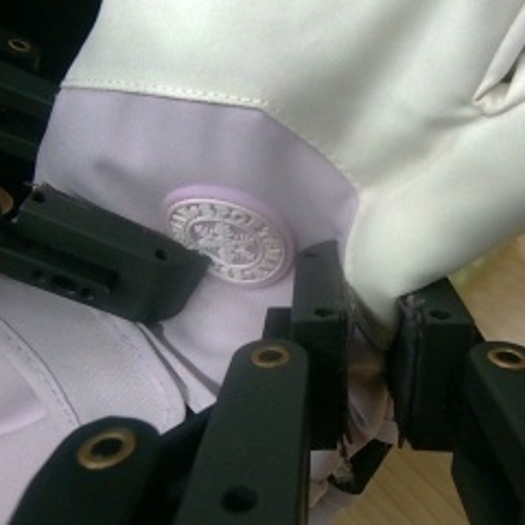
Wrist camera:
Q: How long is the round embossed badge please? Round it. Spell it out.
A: Three centimetres
